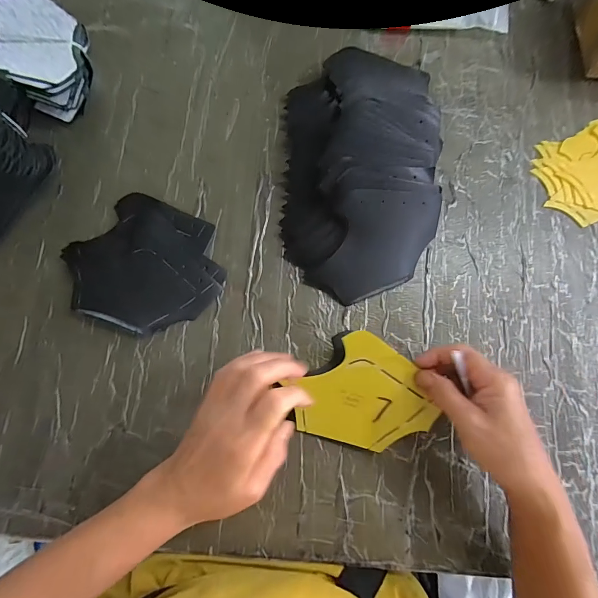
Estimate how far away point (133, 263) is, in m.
0.36
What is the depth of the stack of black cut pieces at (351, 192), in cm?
37.1
